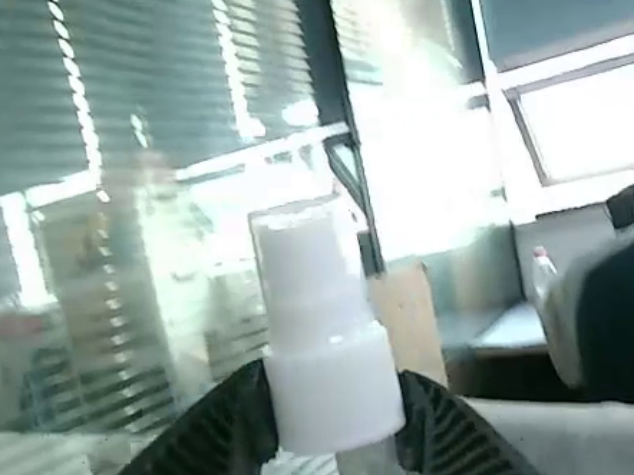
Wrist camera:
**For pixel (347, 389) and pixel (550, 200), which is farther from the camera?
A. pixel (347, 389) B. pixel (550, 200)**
B. pixel (550, 200)

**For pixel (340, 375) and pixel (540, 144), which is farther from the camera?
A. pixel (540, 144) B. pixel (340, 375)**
A. pixel (540, 144)

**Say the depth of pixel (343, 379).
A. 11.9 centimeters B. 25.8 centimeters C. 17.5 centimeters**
A. 11.9 centimeters

